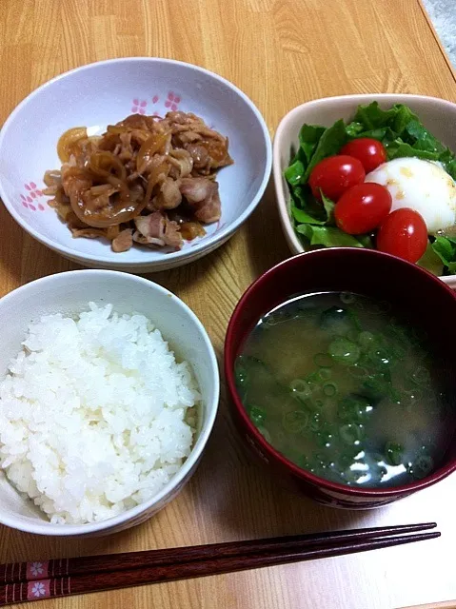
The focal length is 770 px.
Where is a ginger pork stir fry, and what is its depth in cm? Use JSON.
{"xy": [139, 180], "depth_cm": 43.1}
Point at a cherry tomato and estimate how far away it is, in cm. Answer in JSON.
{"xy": [363, 207], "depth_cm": 41.0}
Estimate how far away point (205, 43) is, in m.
0.519
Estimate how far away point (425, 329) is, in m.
0.366
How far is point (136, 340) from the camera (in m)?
0.373
